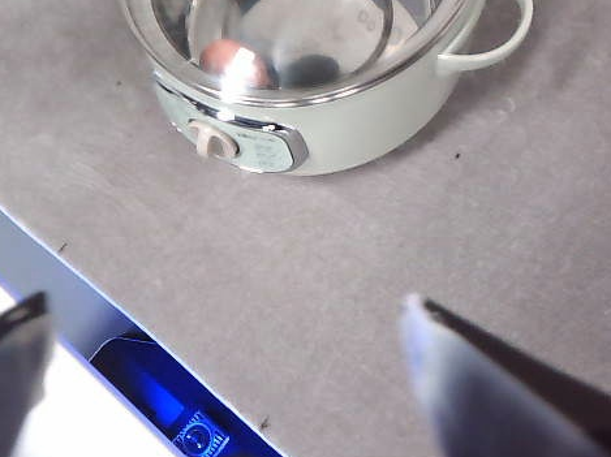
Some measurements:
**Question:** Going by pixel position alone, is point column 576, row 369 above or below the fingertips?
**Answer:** below

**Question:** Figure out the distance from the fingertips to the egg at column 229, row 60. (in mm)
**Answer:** roughly 351mm

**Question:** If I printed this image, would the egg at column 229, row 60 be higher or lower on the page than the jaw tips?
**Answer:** higher

